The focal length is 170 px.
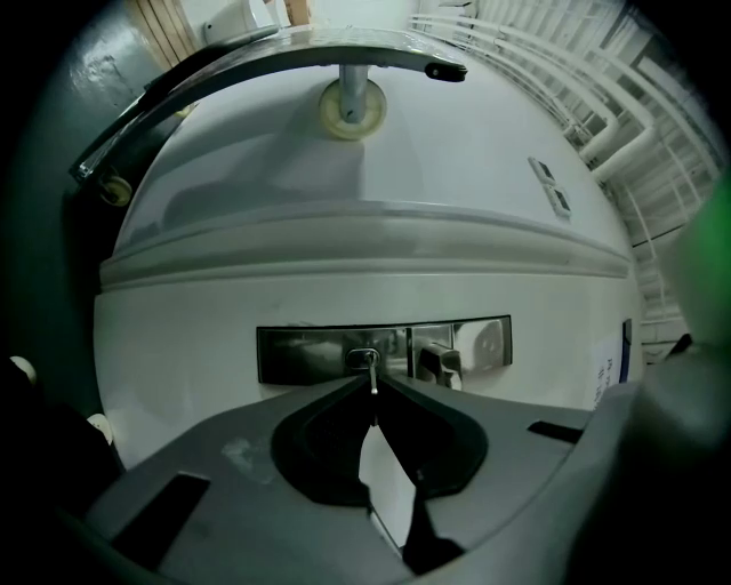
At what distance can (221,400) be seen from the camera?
164mm

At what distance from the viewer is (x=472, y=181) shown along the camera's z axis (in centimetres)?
26.9

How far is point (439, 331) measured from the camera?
178 mm

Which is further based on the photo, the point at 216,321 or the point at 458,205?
the point at 458,205

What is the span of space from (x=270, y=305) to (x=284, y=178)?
0.230 m

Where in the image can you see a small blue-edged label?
[627,347]

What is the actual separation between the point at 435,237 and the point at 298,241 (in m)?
0.185

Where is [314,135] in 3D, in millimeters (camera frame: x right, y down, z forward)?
(-114, -333, 286)

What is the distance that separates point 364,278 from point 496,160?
0.435 metres

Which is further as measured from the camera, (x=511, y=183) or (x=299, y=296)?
(x=511, y=183)

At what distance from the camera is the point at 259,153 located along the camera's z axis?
0.899ft

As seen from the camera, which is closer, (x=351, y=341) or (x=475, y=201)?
(x=351, y=341)

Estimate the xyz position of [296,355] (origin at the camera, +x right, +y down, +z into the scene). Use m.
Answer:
(-0.077, 0.070, 0.172)

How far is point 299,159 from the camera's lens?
10.58 inches

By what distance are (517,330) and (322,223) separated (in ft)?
1.019

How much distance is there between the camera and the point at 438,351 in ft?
0.477

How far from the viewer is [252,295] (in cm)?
18.9

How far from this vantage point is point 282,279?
19.4 cm
